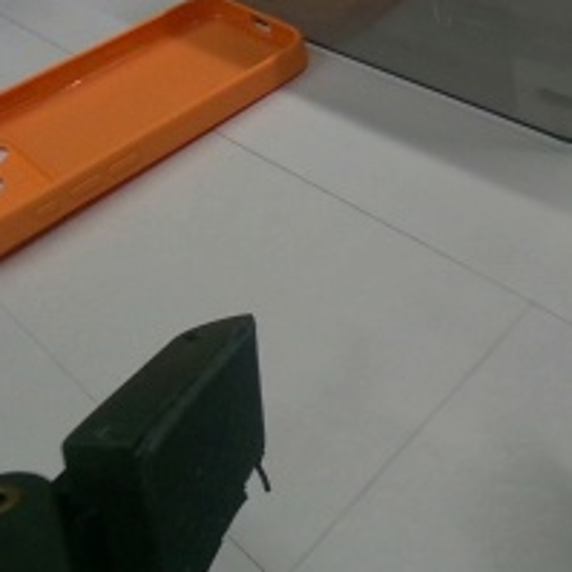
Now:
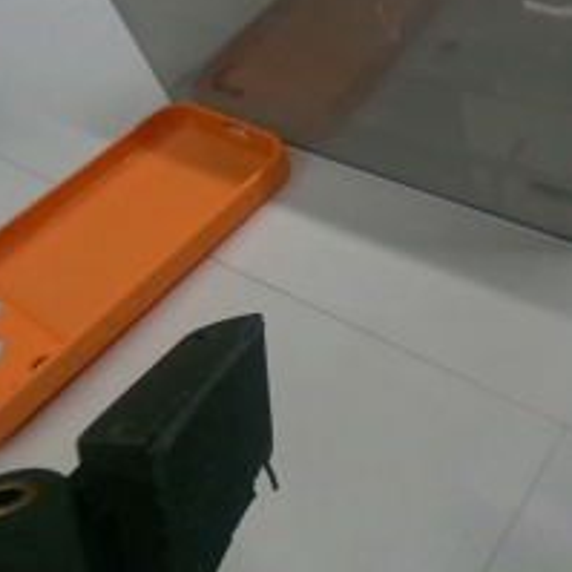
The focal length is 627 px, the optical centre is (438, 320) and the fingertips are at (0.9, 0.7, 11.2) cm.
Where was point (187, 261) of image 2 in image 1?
[192, 131]
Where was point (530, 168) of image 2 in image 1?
[540, 77]
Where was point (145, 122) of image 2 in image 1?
[173, 10]
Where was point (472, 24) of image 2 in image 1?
out of view
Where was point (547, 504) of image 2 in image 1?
[504, 369]
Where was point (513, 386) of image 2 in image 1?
[490, 265]
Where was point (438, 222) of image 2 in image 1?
[443, 118]
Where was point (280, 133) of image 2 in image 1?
[302, 29]
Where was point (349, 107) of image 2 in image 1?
[375, 14]
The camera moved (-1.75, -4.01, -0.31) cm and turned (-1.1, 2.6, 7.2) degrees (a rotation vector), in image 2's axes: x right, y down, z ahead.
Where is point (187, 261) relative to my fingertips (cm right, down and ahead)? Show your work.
Same point in image 1: (192, 131)
Lens distortion: small
Without the rotation = (192, 131) rotated by (1.1, -2.6, -7.2) degrees = (134, 149)
Disparity in y = 149 - 261 = -112 px
Pixels from centre = 149 - 320 = -171 px
Depth = (focal length × move down - pixels from centre × move ahead) / disparity = (627 × (-4.01) - (-171) × (-0.31)) / (-112) = (-2514.27 - 53.01) / (-112) = -2567.28 / (-112) = 22.9 cm
Right of the camera = (x - centre x) × depth / focal length = (187 - 438) × 22.9 / 627 = -9.2 cm
Down from the camera = (y - centre y) × depth / focal length = (261 - 320) × 22.9 / 627 = -2.2 cm
From the fingertips = (right, down, depth) - fingertips = (-9.2, -2.2, 22.9) - (0.9, 0.7, 11.2) = (-10.1, -2.9, 11.7) cm
If I closed now, would that point be between the fingertips? no
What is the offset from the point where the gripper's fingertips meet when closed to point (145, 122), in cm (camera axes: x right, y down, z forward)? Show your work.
Same point in image 1: (173, 10)
Lens distortion: small
Without the rotation = (173, 10) rotated by (1.1, -2.6, -7.2) degrees = (97, 27)
Disparity in y = 27 - 122 = -95 px
Pixels from centre = 27 - 320 = -293 px
Depth = (focal length × move down - pixels from centre × move ahead) / disparity = (627 × (-4.01) - (-293) × (-0.31)) / (-95) = (-2514.27 - 90.83) / (-95) = -2605.1 / (-95) = 27.4 cm
Right of the camera ≈ -12.9 cm
Down from the camera ≈ -8.8 cm
From the fingertips = (right, down, depth) - fingertips = (-12.9, -8.8, 27.4) - (0.9, 0.7, 11.2) = (-13.8, -9.5, 16.2) cm
If I closed now, would that point be between the fingertips? no
